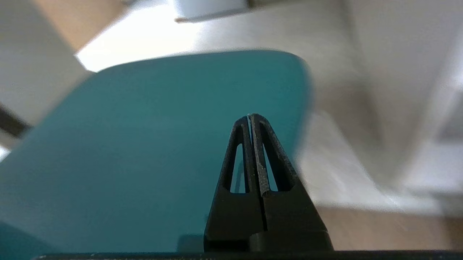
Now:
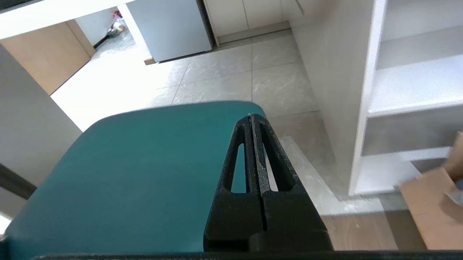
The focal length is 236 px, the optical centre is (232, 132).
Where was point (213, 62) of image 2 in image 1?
[247, 24]
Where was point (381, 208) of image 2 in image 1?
[438, 211]
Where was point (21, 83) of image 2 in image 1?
[42, 32]
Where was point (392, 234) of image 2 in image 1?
[450, 245]
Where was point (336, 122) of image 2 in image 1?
[395, 98]
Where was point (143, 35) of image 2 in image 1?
out of view
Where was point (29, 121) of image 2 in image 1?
[50, 73]
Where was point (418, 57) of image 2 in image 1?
out of view
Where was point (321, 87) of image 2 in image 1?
[377, 54]
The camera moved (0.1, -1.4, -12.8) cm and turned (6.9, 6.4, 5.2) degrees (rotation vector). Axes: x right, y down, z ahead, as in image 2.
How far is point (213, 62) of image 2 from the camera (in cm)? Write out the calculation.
In image 1: (247, 24)
Lens distortion: small
Without the rotation = (247, 24) rotated by (-6.9, -6.4, -5.2) degrees = (212, 57)
Disparity in y = 57 - 62 = -5 px, too small to triangulate
Depth ≈ 197.6 cm
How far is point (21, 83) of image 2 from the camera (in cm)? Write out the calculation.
In image 1: (42, 32)
Lens distortion: small
Without the rotation = (42, 32) rotated by (-6.9, -6.4, -5.2) degrees = (-5, 75)
Disparity in x = -5 - 21 = -26 px
Pixels from centre = -5 - 232 = -237 px
Depth = (focal length × move right - pixels from centre × move ahead) / disparity = (236 × 0.1 - (-237) × (-12.8)) / (-26) = (23.6 - 3033.6) / (-26) = -3010 / (-26) = 115.8 cm
